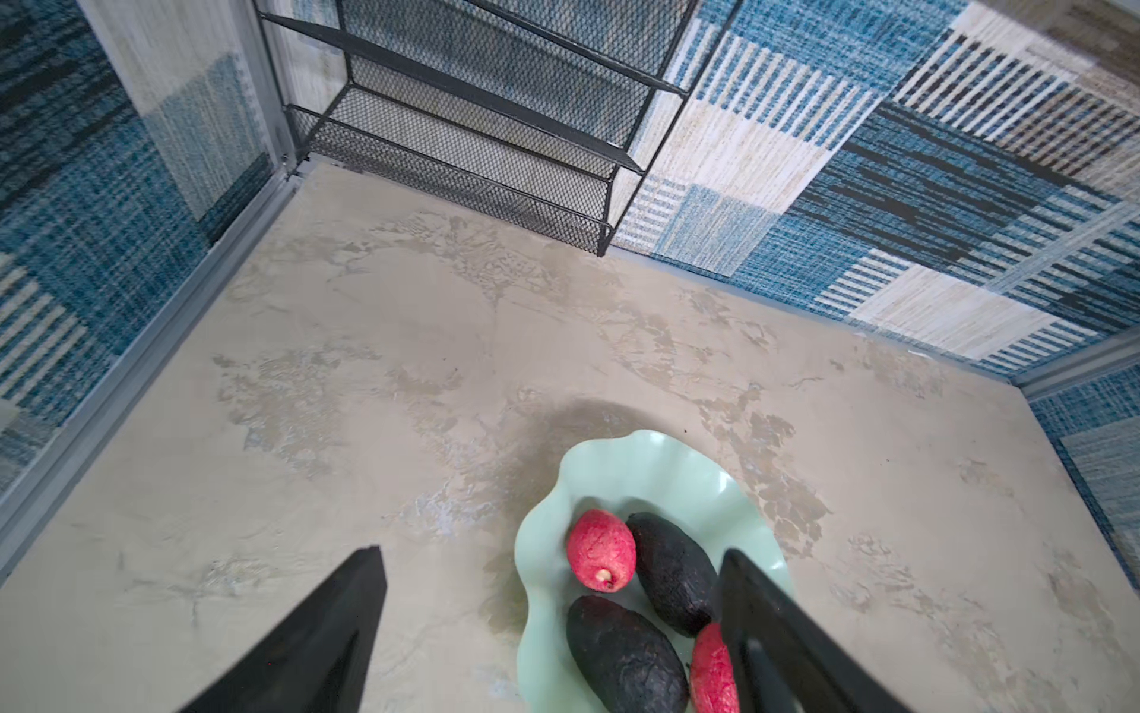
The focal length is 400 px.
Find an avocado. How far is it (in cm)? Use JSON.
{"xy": [623, 652], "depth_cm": 26.5}
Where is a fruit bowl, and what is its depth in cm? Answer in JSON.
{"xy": [635, 473], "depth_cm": 35.8}
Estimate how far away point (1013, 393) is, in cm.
64.1
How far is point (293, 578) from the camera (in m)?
0.288
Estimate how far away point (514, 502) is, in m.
0.354
